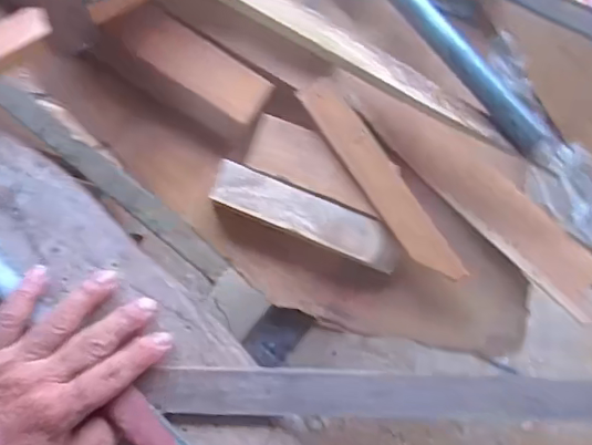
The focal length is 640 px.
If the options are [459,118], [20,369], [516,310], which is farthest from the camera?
[516,310]

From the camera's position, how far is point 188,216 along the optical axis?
0.494 m

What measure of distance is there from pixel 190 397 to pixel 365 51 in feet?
0.895

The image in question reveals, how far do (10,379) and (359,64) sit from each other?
31.0 cm

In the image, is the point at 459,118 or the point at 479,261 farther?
the point at 479,261

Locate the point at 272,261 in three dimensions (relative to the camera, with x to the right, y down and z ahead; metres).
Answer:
(-0.019, 0.031, 0.508)

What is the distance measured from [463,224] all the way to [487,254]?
0.031m

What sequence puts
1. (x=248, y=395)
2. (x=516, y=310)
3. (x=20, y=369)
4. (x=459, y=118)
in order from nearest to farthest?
(x=20, y=369)
(x=248, y=395)
(x=459, y=118)
(x=516, y=310)

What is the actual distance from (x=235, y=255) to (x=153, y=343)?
0.123 metres

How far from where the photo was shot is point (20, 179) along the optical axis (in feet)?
1.363

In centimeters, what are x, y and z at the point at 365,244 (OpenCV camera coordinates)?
(5.2, 1.6, 48.1)

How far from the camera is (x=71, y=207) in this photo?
42.4cm

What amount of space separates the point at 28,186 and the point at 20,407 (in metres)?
0.142

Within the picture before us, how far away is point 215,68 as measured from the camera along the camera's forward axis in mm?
479

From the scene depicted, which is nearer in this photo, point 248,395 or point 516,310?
point 248,395

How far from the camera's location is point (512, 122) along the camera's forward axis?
0.456 meters

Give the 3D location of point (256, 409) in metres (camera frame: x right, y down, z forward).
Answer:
(-0.026, 0.122, 0.418)

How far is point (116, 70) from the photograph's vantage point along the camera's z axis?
47.3 cm

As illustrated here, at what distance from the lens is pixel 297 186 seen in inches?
18.84

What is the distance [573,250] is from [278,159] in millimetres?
240

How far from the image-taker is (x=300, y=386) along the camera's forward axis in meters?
0.422

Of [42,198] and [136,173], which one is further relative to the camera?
[136,173]

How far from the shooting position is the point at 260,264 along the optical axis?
0.505 metres
